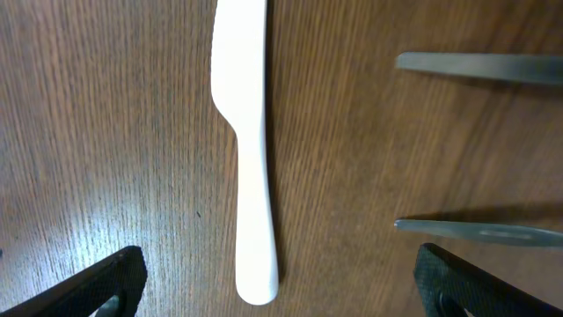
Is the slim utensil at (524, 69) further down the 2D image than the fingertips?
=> No.
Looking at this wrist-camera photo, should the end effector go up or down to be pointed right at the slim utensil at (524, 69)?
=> Up.
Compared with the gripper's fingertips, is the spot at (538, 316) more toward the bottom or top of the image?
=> Bottom.
